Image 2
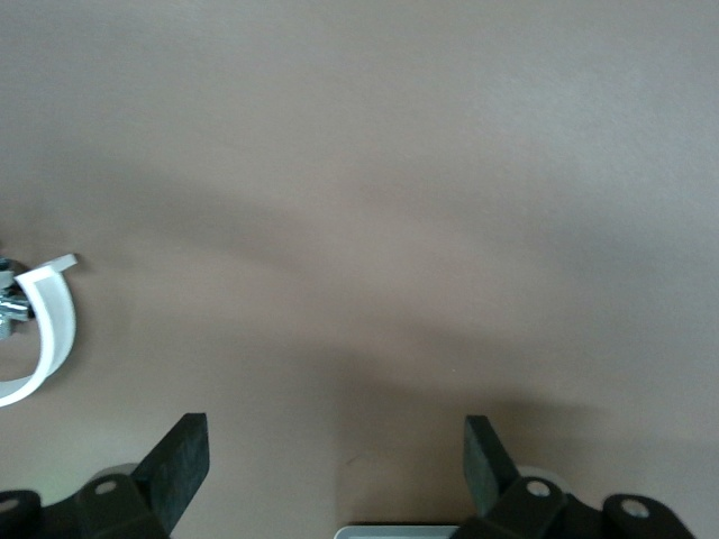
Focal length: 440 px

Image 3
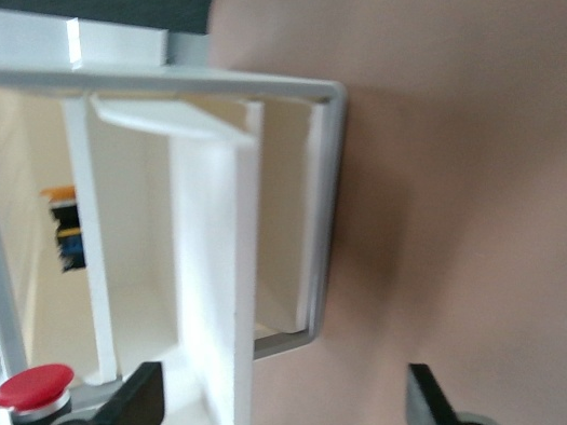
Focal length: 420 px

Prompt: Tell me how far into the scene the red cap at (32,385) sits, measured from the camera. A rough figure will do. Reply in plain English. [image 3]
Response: 26 cm from the camera.

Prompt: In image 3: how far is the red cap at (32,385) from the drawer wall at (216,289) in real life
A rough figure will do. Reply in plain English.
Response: ~12 cm

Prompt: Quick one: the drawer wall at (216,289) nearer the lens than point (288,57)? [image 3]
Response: Yes

